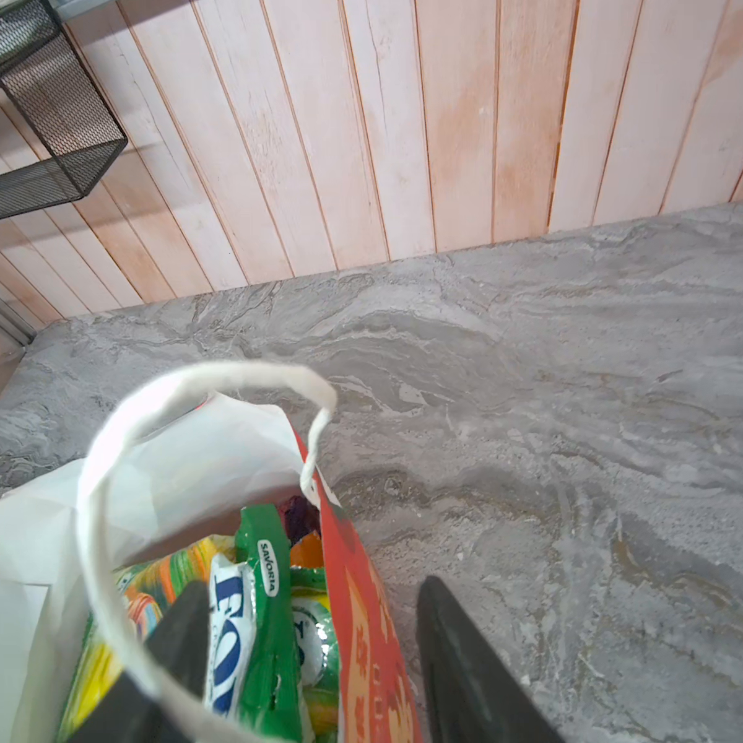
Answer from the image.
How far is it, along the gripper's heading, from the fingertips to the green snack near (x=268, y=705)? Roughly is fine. That'd be 3 centimetres.
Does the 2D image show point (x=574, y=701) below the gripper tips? Yes.
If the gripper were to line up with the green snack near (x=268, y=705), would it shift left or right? Easy: left.
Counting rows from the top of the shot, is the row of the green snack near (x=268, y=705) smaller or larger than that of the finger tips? The row number is larger for the green snack near (x=268, y=705).
